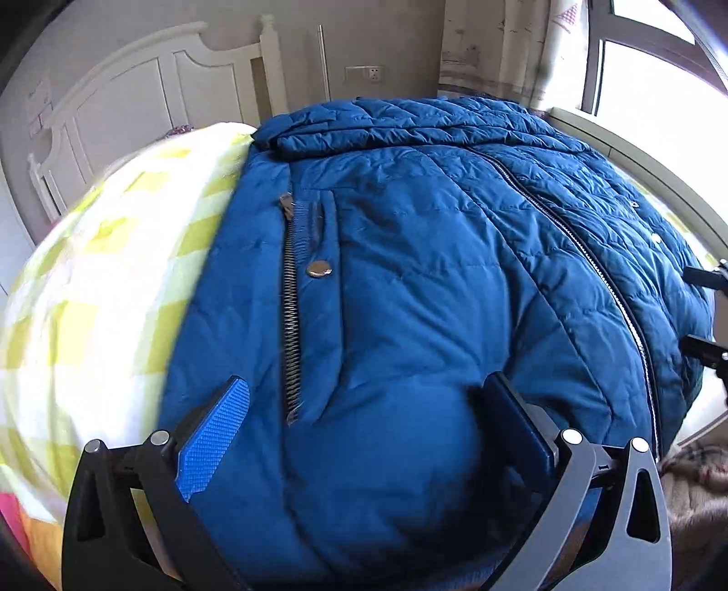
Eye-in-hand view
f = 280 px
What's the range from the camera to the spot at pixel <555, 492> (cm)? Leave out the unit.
4.5
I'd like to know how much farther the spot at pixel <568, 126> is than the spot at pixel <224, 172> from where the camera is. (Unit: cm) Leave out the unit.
15.4
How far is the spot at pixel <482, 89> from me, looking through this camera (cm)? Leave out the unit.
72.0
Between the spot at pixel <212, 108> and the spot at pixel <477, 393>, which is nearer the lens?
spot at pixel <477, 393>
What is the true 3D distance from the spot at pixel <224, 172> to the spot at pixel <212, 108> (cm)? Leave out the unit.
95.1
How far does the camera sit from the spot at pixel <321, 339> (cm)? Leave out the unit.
12.5
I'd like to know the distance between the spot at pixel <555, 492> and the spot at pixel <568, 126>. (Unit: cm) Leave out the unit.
81.2
